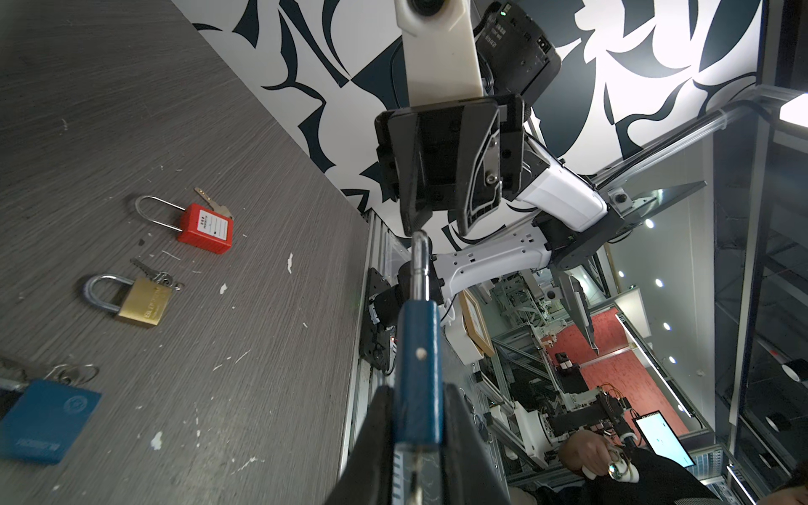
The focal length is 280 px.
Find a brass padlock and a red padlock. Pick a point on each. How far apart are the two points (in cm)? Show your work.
Brass padlock: pixel (141, 309), depth: about 23.5 cm
Red padlock: pixel (205, 230), depth: about 30.6 cm
Gap in the image plane: about 6.5 cm
Depth gap = 30.6 - 23.5 = 7.1 cm
Straight-line distance = sqrt(gap in the image plane^2 + depth gap^2) = sqrt(6.5^2 + 7.1^2) = 9.6 cm
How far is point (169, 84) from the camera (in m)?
0.381
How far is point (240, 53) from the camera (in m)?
0.563
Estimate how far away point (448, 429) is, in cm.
7.2
